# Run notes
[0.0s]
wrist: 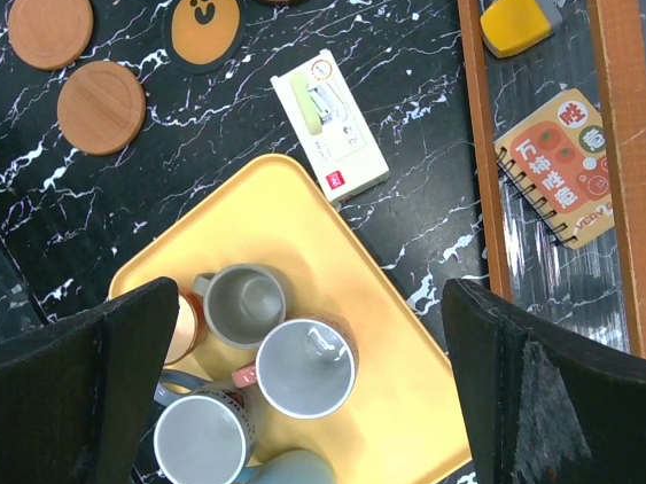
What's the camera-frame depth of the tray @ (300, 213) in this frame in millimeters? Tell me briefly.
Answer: The tray @ (300, 213) is at a depth of 395 mm.
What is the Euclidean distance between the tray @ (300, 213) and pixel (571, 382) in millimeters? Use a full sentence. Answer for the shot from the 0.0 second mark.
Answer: The straight-line distance between the tray @ (300, 213) and pixel (571, 382) is 332 mm.
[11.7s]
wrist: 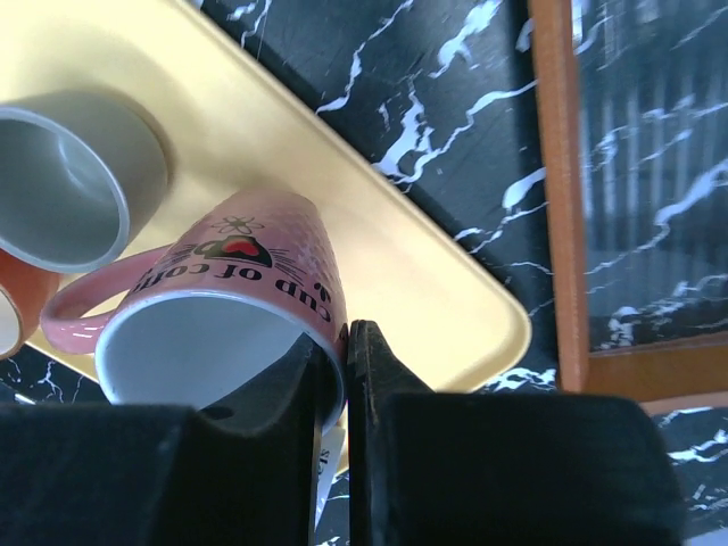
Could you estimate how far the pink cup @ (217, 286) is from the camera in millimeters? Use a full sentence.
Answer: The distance between the lens and the pink cup @ (217, 286) is 107 mm.
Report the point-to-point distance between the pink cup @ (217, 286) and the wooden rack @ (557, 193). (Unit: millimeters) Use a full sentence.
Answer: Measured point to point, the pink cup @ (217, 286) and the wooden rack @ (557, 193) are 139 mm apart.
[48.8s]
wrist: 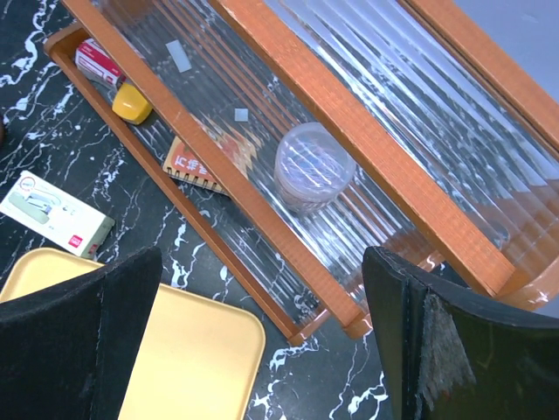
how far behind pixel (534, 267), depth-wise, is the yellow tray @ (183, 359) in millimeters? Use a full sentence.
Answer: The yellow tray @ (183, 359) is more remote from the camera than pixel (534, 267) by 252 mm.
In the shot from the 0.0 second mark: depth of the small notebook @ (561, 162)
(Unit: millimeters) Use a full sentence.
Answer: Measured from the camera, the small notebook @ (561, 162) is 343 mm away.
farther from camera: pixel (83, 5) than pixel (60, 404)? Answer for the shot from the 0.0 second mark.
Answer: yes
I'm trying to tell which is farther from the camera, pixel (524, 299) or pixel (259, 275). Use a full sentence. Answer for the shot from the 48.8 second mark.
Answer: Of pixel (524, 299) and pixel (259, 275), the one sitting further away is pixel (259, 275).
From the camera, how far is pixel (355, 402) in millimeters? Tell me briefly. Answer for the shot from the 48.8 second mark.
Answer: Looking through the camera, pixel (355, 402) is about 412 mm away.
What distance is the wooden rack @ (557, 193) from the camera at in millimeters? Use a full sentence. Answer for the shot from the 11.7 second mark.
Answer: From the look of it, the wooden rack @ (557, 193) is 179 mm from the camera.
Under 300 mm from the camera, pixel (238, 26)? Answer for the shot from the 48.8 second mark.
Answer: yes
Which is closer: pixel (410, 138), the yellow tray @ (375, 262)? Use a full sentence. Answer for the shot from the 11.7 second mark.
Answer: Measured from the camera, the closer of pixel (410, 138) and the yellow tray @ (375, 262) is pixel (410, 138).
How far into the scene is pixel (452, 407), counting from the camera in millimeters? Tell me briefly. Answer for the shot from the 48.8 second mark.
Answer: The camera is separated from pixel (452, 407) by 79 mm.
